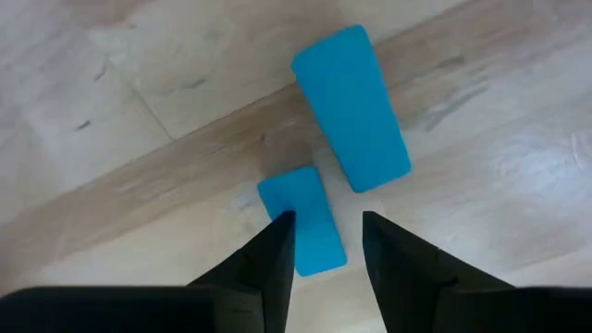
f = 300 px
Along whichever side is longest, how long is the light-blue eraser at 336,68?
Answer:
Roughly 4.5 centimeters
To pick up the light-blue eraser at 336,68, how wide is it across?
Answer:
Roughly 2.0 centimeters
Find the distance between the light-blue eraser at 336,68 and the camera.
Answer:
Roughly 7.7 centimeters
